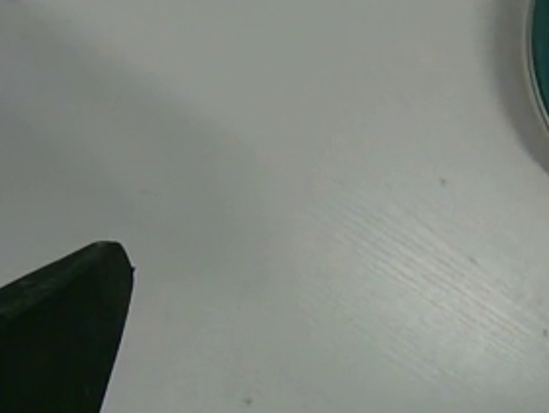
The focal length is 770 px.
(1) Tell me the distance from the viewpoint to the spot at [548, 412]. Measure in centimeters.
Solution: The camera is 40.3cm from the spot at [548, 412].
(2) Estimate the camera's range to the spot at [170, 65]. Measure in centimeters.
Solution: The camera is 39.9cm from the spot at [170, 65].
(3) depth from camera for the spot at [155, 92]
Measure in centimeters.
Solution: Roughly 39.9cm from the viewpoint.
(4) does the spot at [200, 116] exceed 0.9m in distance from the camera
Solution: No
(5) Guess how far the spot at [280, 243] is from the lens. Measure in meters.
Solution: Approximately 0.399m.
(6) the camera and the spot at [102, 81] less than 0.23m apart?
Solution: No
